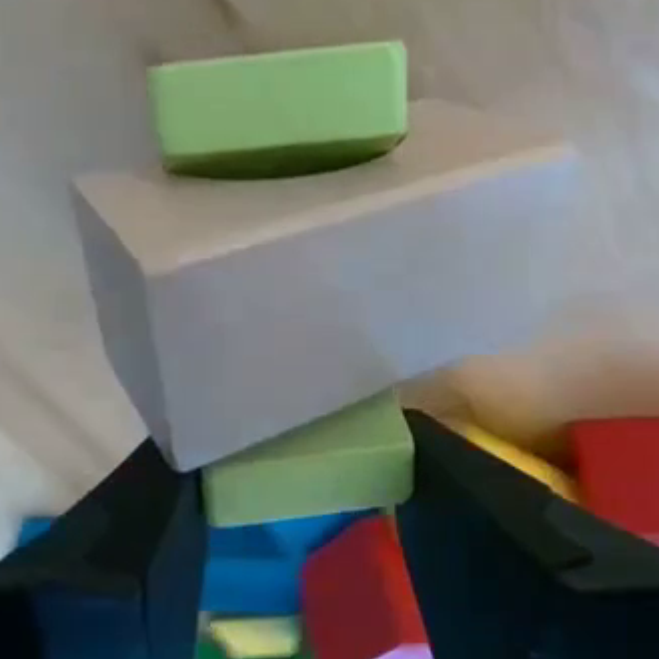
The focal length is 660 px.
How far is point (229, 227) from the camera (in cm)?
7.0
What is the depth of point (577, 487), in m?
0.148
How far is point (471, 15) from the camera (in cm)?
10.2
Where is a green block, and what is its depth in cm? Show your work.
Location: (285, 113)
Opposite edges: (157, 127), (406, 100)
Size in the image = sqrt((406 - 157)**2 + (127 - 100)**2) = 250 px
True size ~ 3.0 cm
Distance = focal length * true size / size in the image = 660 * 3.0 / 250 = 7.9 cm
